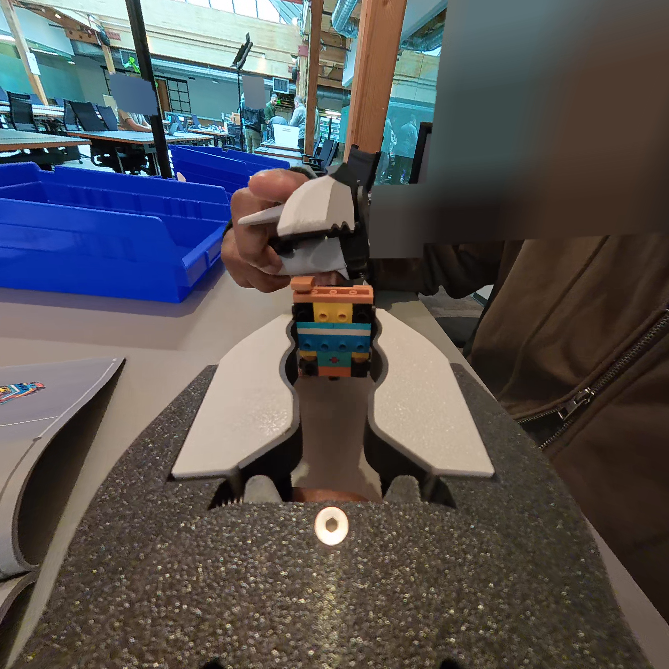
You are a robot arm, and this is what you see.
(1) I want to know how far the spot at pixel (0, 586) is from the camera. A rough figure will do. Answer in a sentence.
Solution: The spot at pixel (0, 586) is at a depth of 12 cm.
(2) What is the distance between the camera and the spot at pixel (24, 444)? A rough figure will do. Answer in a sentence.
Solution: The spot at pixel (24, 444) appears at a camera distance of 15 cm.
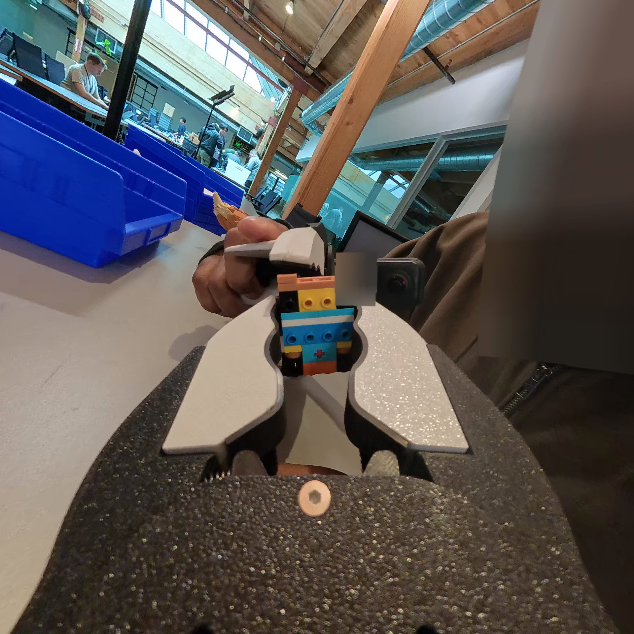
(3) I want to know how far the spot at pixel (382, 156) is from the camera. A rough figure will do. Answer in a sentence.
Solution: The spot at pixel (382, 156) is at a depth of 464 cm.
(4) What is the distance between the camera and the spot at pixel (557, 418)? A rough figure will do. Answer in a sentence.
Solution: The spot at pixel (557, 418) appears at a camera distance of 21 cm.
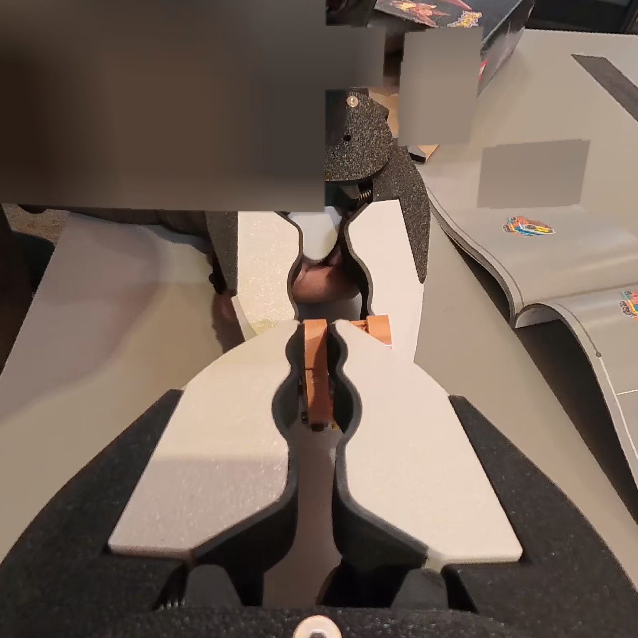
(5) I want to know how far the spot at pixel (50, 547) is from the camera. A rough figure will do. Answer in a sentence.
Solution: The spot at pixel (50, 547) is at a depth of 6 cm.
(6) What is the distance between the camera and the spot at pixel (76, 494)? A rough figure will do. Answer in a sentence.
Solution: The spot at pixel (76, 494) appears at a camera distance of 7 cm.
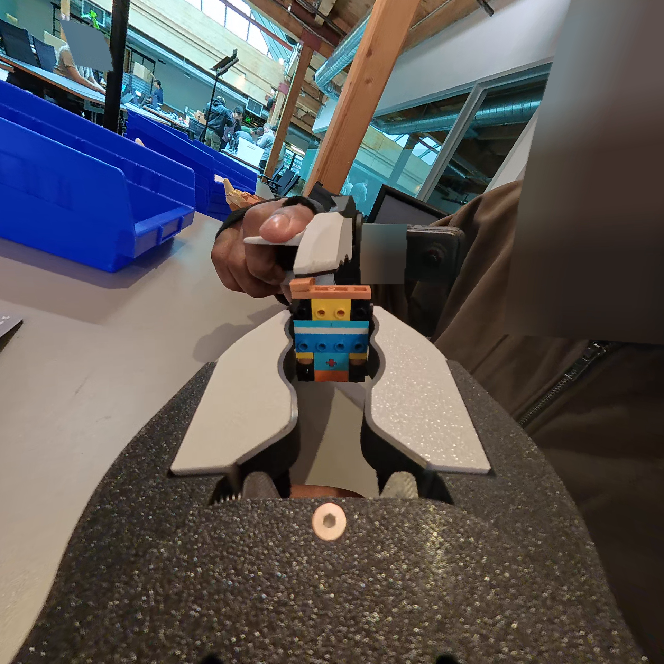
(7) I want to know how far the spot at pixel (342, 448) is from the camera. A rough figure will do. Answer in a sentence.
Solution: The spot at pixel (342, 448) is at a depth of 22 cm.
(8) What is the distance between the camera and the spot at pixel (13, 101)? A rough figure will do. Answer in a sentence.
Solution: The spot at pixel (13, 101) appears at a camera distance of 35 cm.
